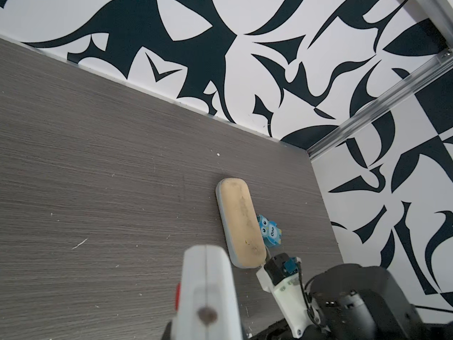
> What should the robot do to move the blue owl block seen at (271, 233) to where the beige oblong case seen at (245, 243) is? Give the distances along the camera's left/right, up/down and forward/back. (Unit: centimeters)
Left 7.5 centimeters, down 0.7 centimeters, back 8.8 centimeters
> is the beige oblong case seen at (245, 243) more than 20 centimeters across
Answer yes or no.
No
